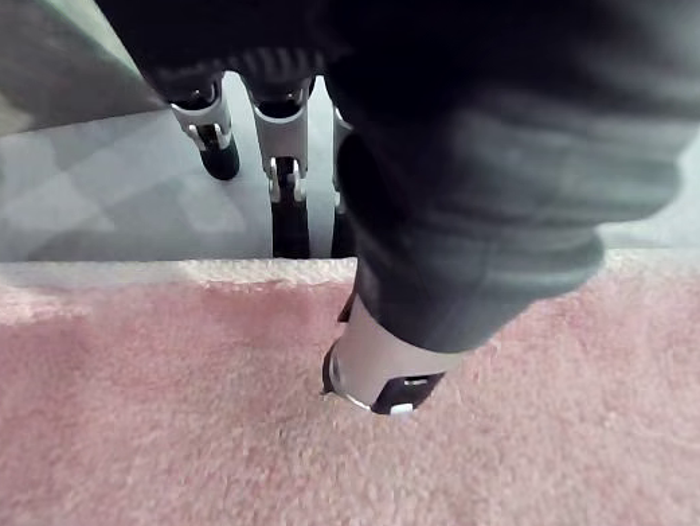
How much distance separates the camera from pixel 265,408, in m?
0.162

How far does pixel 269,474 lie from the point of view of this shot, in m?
0.149

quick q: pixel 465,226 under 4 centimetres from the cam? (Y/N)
N

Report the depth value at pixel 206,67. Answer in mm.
85

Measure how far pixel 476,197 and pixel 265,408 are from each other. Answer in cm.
13.1

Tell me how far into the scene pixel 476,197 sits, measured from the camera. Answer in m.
0.063

